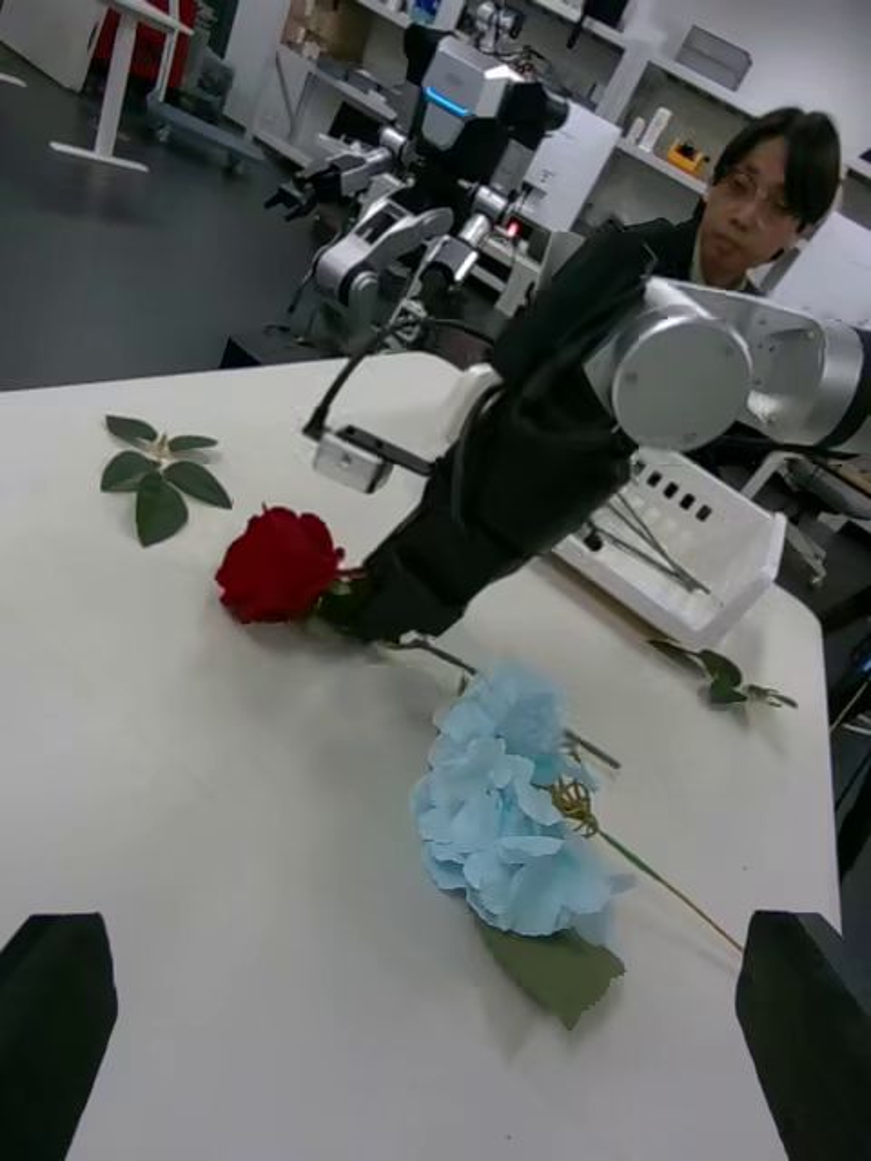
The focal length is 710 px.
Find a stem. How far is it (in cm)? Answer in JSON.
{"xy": [626, 853], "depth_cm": 45.0}
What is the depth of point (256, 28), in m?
5.878
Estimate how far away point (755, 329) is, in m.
0.382
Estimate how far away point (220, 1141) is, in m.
0.251
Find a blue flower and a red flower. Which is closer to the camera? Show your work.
Blue flower: at (481, 811), depth ≈ 37.6 cm
Red flower: at (280, 563), depth ≈ 44.0 cm
Compare the depths: 37.6 < 44.0
Answer: blue flower
